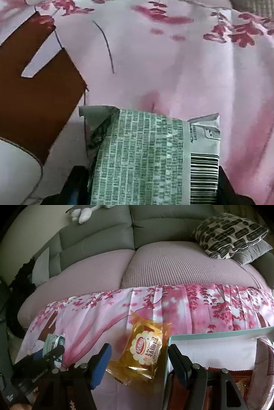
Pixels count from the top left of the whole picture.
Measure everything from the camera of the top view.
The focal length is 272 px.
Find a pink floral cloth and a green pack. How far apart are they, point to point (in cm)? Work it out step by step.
Pink floral cloth: pixel (257, 74), depth ≈ 18.1 cm
Green pack: pixel (153, 188), depth ≈ 9.6 cm
Difference across the image ≈ 9.3 cm
Depth difference = 18.1 - 9.6 = 8.5 cm
Distance = √(difference across the image² + depth difference²) = √(9.3² + 8.5²) = 12.6 cm
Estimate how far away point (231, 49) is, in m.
0.195
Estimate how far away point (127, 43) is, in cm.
18.5
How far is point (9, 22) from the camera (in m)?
0.194
